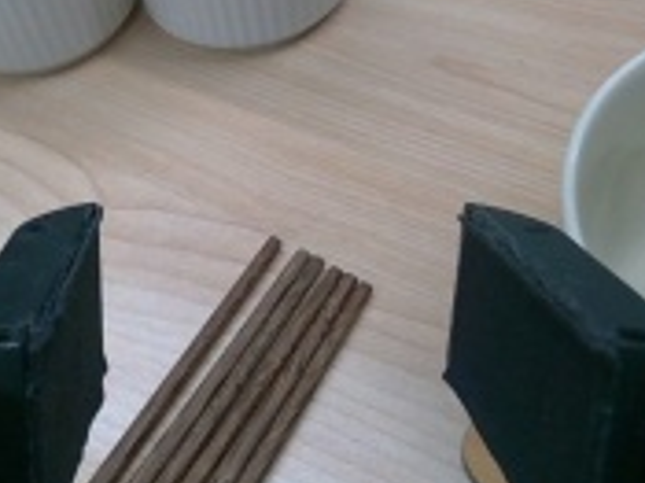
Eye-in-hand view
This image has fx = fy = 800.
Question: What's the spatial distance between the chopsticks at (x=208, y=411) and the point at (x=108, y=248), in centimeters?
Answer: 7.0 cm

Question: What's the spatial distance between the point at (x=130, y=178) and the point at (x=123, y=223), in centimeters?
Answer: 1.9 cm

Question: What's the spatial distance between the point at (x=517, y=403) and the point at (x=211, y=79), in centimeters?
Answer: 23.0 cm

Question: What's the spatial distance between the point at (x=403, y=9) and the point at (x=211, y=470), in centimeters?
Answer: 19.1 cm

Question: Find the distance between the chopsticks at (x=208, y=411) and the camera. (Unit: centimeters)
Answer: 21.6 cm

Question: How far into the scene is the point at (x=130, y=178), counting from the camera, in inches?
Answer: 10.7 in

